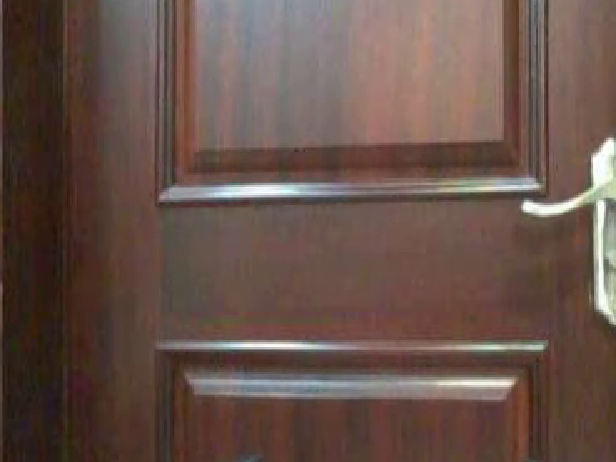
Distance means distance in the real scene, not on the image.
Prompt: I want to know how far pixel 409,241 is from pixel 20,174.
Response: About 16.9 inches.

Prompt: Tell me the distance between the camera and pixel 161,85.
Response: About 27.0 inches.

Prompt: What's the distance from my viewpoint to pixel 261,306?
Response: About 25.3 inches.

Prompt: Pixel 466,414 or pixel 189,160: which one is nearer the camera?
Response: Pixel 466,414.

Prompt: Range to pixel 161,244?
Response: About 26.5 inches.

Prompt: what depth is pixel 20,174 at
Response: About 24.9 inches.

